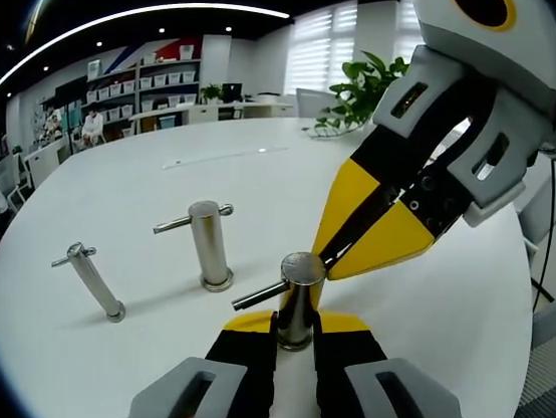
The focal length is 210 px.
Operator: I'm trying to tell which is farther from the camera, pixel column 288, row 44 or pixel column 306, row 384.
Robot: Pixel column 288, row 44 is the farther one.
Operator: Let me know the depth of pixel column 378, row 232. Give it in centimeters.
Robot: 7.5 centimeters, roughly.
Operator: Tell me how far into the scene pixel column 127, row 198 sits, measured from the camera. Give it in centimeters.
Robot: I'd say 26.1 centimeters.
Operator: Work out how far pixel column 234, row 322 is from the camera's viewpoint. Give it in centimeters.
Robot: About 8.5 centimeters from the camera.
Operator: Find the depth of pixel column 271, row 138. Give it in centimeters.
Robot: That's 60.9 centimeters.
Operator: How far is pixel column 234, row 322 from pixel column 215, row 43? Give it in centimeters.
Robot: roughly 566.0 centimeters
Operator: Pixel column 288, row 44 is how far from pixel column 306, row 384? Give it in centimeters.
Robot: Just about 476.1 centimeters.
Operator: What depth would a depth sensor at the camera report for pixel column 215, row 43? Give it in centimeters.
Robot: Close to 379.5 centimeters.
